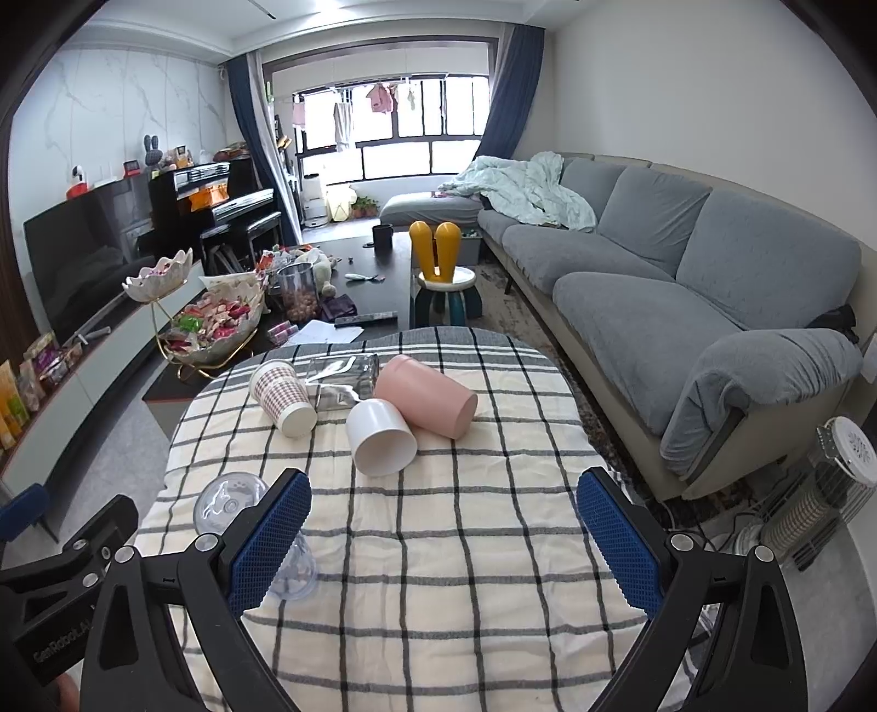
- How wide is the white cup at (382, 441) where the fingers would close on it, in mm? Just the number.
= 61
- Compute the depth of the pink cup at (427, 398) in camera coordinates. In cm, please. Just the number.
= 37.1
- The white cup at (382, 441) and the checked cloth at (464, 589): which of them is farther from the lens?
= white cup
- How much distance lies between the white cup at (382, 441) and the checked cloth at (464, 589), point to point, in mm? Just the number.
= 164
